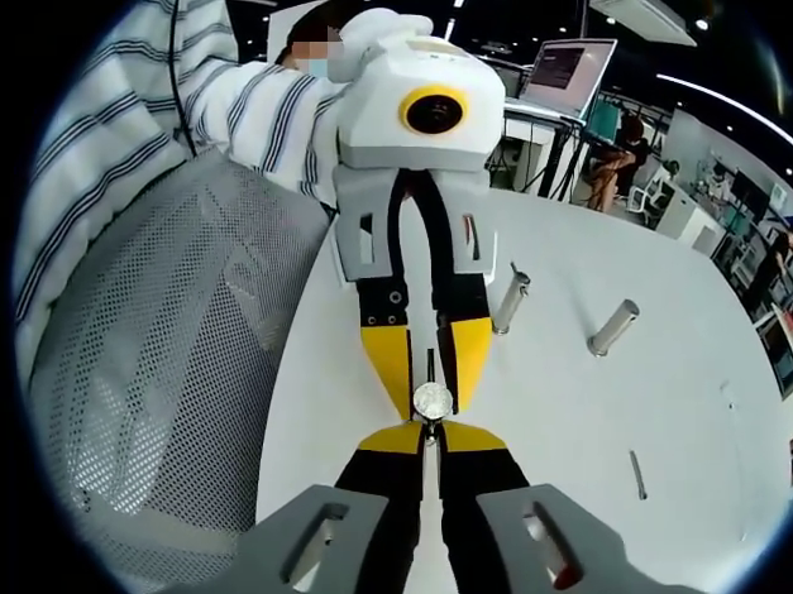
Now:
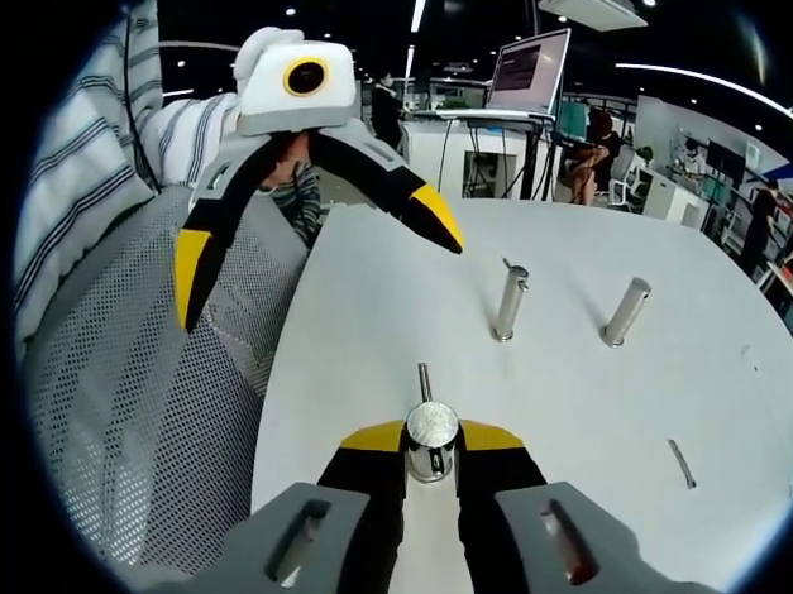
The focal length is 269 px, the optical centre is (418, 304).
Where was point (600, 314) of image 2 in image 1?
[590, 323]
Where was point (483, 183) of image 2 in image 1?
[504, 166]
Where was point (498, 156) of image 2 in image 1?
[524, 142]
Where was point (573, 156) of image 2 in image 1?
[599, 155]
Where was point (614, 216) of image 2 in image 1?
[626, 229]
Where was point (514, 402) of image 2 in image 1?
[499, 391]
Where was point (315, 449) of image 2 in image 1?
[324, 410]
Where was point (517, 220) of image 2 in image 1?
[533, 220]
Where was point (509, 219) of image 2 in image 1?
[525, 217]
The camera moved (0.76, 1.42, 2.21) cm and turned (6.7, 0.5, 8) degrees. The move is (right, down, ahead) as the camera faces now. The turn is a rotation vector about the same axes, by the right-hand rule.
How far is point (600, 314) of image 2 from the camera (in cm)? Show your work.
In image 1: (590, 323)
Lens distortion: too large to triangulate
Estimated depth ≈ 22.5 cm
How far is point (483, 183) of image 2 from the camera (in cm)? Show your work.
In image 1: (504, 166)
Lens distortion: too large to triangulate
Estimated depth ≈ 240.4 cm
